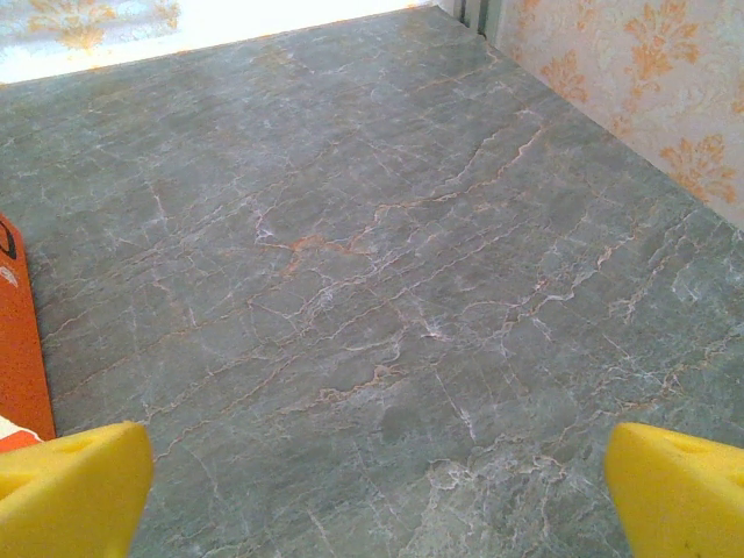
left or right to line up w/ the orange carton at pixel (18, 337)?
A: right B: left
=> B
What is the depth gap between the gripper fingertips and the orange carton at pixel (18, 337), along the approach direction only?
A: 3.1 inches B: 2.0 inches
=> A
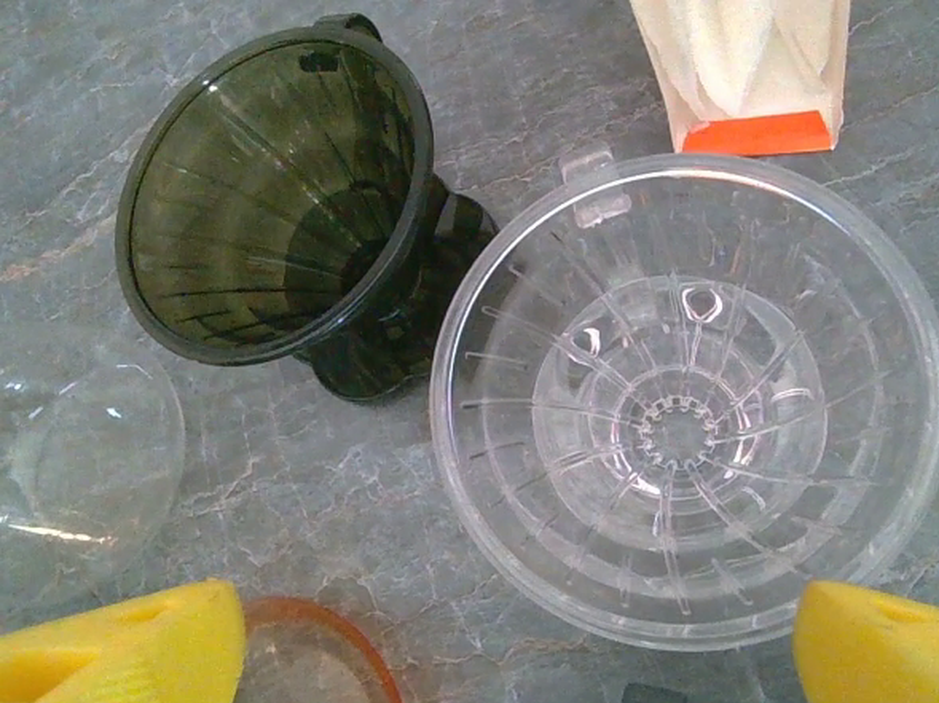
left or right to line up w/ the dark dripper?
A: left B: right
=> A
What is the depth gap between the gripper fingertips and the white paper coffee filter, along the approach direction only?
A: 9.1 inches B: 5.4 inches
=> B
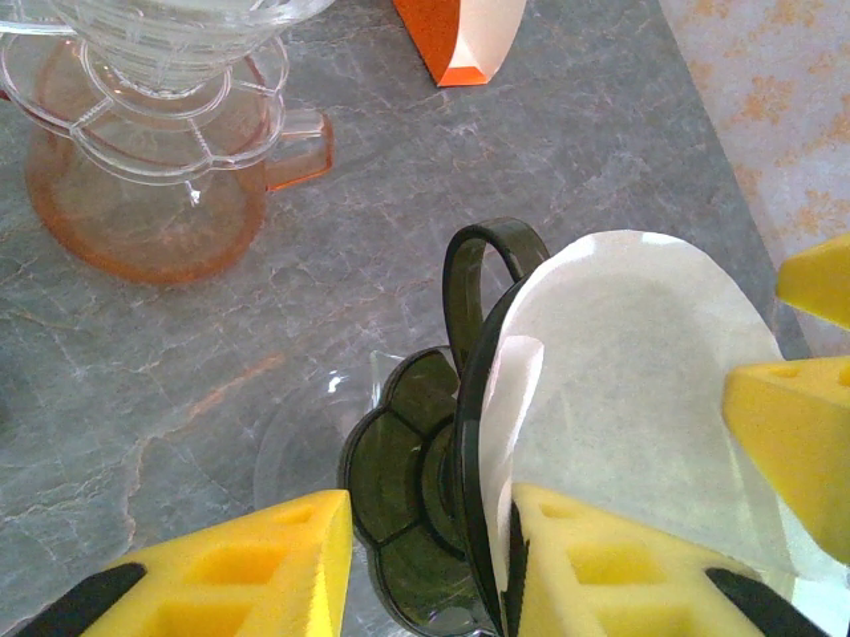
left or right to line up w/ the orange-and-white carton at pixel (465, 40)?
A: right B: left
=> A
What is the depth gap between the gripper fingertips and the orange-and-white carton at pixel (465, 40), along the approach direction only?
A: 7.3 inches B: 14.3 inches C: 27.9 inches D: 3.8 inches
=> B
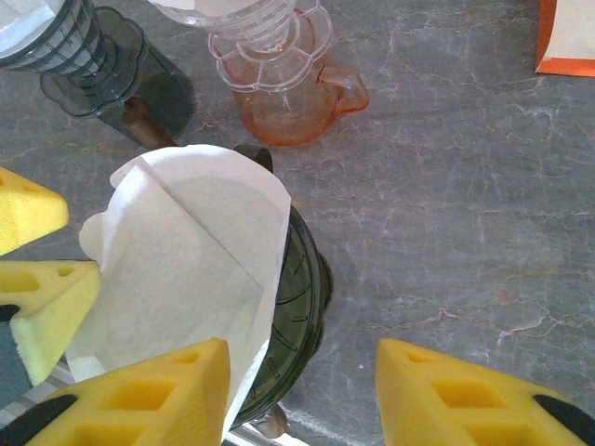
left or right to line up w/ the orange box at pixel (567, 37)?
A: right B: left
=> A
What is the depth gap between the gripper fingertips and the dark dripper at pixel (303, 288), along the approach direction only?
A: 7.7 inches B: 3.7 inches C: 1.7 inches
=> C
